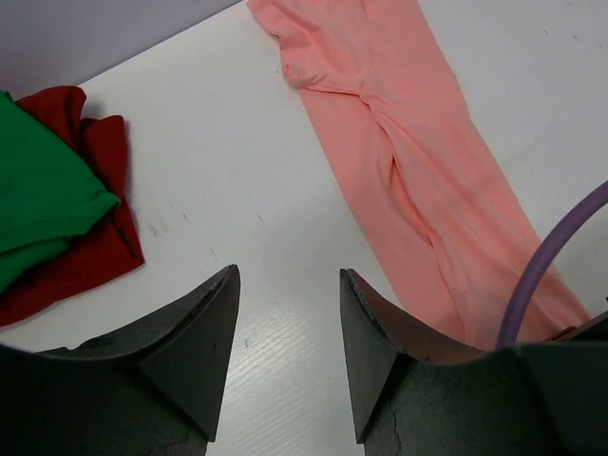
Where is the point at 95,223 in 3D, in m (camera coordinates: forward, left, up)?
(0.387, 0.217, 0.007)

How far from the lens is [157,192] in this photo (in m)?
0.44

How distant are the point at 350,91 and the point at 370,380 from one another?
427 mm

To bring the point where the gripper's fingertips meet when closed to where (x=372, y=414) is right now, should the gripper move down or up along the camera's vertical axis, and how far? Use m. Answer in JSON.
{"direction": "down", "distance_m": 0.022}

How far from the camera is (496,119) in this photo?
1.421ft

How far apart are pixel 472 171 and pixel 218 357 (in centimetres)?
37.0

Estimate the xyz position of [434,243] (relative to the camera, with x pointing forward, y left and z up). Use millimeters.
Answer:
(380, -135, -14)

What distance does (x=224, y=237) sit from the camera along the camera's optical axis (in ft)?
1.36

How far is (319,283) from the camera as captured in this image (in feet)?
1.26

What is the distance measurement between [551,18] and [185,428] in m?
0.62

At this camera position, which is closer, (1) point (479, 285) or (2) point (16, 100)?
(1) point (479, 285)

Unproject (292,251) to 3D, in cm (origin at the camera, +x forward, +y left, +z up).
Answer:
(40.1, 1.1, -2.2)

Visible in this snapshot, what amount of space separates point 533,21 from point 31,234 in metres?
0.64

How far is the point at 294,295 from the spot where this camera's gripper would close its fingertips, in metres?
0.24

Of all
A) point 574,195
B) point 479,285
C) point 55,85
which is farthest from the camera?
point 55,85

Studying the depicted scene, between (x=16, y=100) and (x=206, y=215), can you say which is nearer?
(x=206, y=215)

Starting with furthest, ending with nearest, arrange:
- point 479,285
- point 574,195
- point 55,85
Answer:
point 55,85, point 574,195, point 479,285

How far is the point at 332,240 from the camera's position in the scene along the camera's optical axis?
400 mm

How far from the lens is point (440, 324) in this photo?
358mm

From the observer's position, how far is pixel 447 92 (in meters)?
0.44

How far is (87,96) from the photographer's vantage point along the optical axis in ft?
1.63

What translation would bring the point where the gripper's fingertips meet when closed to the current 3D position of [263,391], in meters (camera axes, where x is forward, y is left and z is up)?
(0.205, 0.031, -0.137)

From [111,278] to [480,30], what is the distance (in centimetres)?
54.5

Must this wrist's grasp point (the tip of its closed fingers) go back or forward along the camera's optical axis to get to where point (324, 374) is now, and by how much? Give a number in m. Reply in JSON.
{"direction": "forward", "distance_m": 0.206}

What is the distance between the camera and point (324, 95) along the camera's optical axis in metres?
0.46

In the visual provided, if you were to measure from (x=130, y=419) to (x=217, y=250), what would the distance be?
35.4 cm

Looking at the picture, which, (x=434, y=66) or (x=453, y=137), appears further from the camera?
(x=434, y=66)
